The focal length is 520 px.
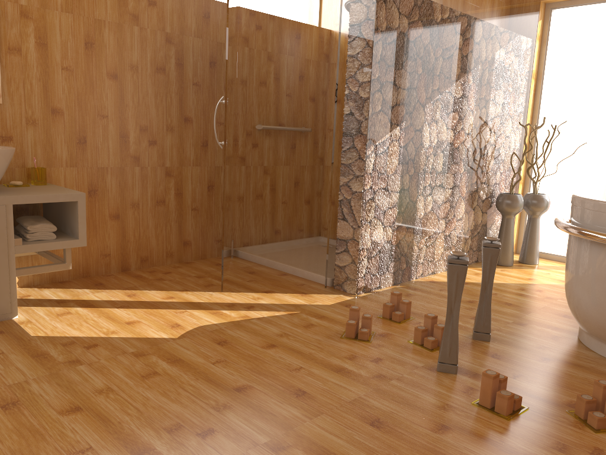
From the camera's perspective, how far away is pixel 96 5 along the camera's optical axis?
2.94 meters

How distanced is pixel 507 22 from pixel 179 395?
3364 millimetres

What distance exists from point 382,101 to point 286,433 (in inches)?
74.6

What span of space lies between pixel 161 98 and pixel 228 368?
77.5 inches

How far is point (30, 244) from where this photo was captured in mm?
2429

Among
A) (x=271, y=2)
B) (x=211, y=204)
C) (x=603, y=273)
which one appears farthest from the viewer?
(x=271, y=2)

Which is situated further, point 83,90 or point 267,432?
point 83,90

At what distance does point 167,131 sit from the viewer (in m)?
3.38

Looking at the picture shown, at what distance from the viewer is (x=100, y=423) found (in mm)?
1609

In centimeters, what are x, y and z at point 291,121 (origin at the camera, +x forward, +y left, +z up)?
(411, 9, 83)

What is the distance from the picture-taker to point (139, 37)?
124 inches

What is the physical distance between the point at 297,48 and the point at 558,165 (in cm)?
227

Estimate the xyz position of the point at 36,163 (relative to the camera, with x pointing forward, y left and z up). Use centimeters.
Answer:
(286, 145, 35)

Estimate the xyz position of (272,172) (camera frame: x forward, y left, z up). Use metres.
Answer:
(4.05, 0.24, 0.42)

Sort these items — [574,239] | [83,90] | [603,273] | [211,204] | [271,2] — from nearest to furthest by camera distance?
[603,273], [574,239], [83,90], [211,204], [271,2]

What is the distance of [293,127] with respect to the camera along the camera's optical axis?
4064 millimetres

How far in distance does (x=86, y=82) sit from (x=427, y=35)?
1.98m

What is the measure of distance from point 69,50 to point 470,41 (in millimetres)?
2447

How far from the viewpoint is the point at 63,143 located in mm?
2938

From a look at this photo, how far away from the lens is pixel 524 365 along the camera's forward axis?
2.18m

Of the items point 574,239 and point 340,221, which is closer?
point 574,239

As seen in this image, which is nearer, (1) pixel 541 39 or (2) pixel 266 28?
(2) pixel 266 28

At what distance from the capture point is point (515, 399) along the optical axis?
1794 mm
